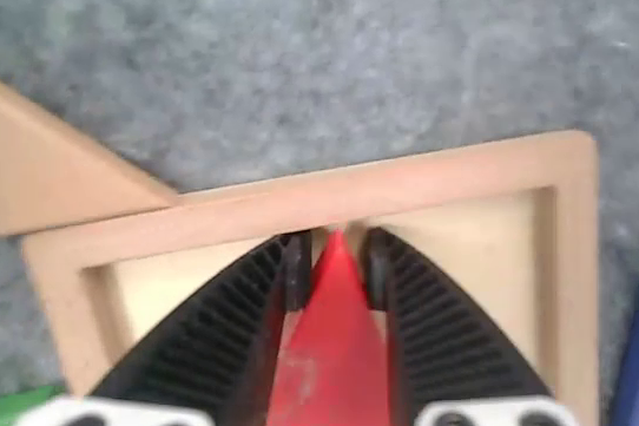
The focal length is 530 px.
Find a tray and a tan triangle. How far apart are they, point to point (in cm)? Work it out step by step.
Tray: pixel (442, 171), depth ≈ 11.7 cm
Tan triangle: pixel (43, 171), depth ≈ 10.7 cm
Difference across the image ≈ 8.1 cm
Depth difference = 11.7 - 10.7 = 1.0 cm
Straight-line distance = √(difference across the image² + depth difference²) = √(8.1² + 1.0²) = 8.2 cm
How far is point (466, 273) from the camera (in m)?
0.132
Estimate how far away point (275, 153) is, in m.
0.120
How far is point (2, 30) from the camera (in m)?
0.105
